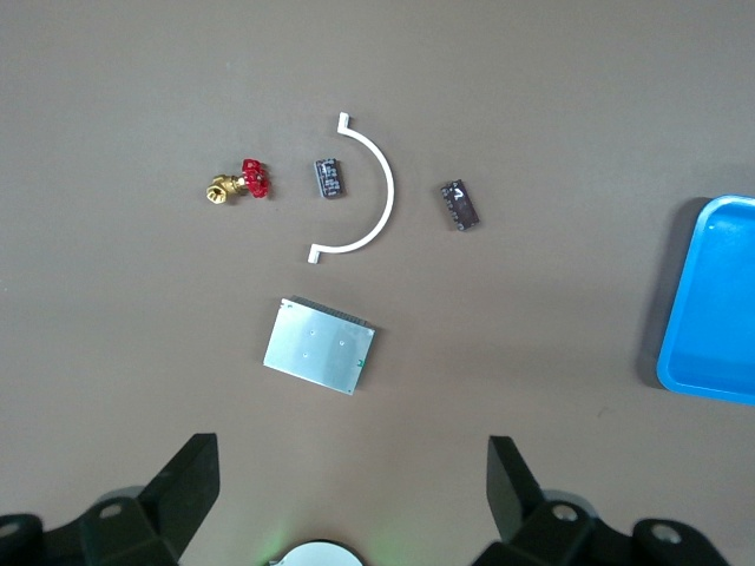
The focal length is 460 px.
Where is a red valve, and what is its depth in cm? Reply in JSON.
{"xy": [238, 184], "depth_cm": 59.5}
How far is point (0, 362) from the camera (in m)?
0.683
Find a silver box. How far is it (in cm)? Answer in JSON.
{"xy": [320, 344], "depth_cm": 61.7}
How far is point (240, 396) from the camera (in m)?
0.673
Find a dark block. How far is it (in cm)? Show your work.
Pixel: (460, 204)
Opposite edges: (449, 183), (470, 228)
Size in the image = sqrt((470 - 449)^2 + (228 - 183)^2) = 50 px
Physical size ≈ 6.4 cm
Distance = focal length * physical size / size in the image = 460 * 6.4 / 50 = 58.9 cm
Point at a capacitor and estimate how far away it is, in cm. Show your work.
Pixel: (332, 179)
Opposite edges: (324, 159), (333, 197)
Size in the image = sqrt((333 - 324)^2 + (197 - 159)^2) = 39 px
Physical size ≈ 4.9 cm
Distance = focal length * physical size / size in the image = 460 * 4.9 / 39 = 57.8 cm
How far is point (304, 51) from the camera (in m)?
0.588
